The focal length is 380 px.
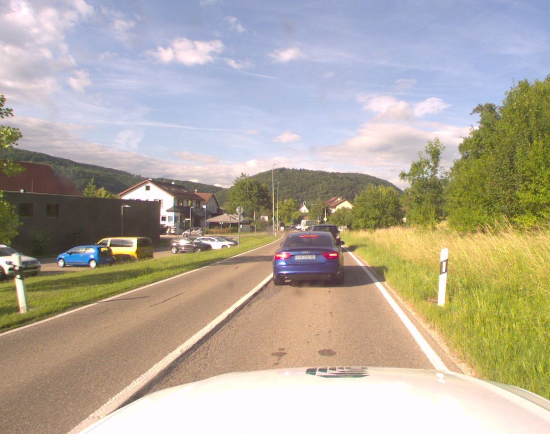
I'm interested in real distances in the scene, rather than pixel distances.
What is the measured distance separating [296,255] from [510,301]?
4.74 metres

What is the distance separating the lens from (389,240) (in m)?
23.0

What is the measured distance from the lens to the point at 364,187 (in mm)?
47705

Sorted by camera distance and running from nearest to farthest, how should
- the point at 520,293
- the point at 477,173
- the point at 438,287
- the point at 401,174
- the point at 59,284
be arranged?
the point at 520,293 < the point at 438,287 < the point at 59,284 < the point at 477,173 < the point at 401,174

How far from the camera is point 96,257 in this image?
27.2 meters

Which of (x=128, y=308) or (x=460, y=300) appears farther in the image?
(x=128, y=308)

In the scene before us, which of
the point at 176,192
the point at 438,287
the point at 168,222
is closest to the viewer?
the point at 438,287

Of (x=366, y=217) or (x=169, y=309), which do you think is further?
(x=366, y=217)

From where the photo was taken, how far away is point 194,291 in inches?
356

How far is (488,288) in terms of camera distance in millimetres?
6570

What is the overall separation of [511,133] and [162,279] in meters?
13.2

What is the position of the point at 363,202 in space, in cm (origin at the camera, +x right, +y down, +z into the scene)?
(1161, -180, 4745)

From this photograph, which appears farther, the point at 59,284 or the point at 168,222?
the point at 168,222

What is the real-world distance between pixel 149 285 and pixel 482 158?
15.7 meters

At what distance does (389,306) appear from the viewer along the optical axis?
672 centimetres

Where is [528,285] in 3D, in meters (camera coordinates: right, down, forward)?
(4.69, 1.25, 6.34)

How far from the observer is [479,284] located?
7.11m

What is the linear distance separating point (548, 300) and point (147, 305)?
7162 mm

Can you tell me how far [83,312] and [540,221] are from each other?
12.7 metres

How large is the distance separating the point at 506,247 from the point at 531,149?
12.7 feet

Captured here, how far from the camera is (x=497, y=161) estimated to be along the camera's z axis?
12898 mm

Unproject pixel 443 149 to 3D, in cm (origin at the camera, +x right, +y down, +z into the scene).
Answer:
(1145, -449, 2418)

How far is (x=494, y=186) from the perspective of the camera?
13.7 metres
